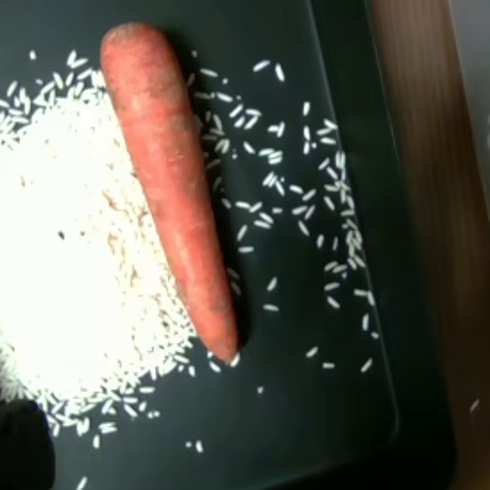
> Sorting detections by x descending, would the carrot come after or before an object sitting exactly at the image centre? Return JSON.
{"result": "after"}
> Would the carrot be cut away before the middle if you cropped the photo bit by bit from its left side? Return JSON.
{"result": "yes"}
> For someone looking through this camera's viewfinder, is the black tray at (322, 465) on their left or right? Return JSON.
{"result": "right"}
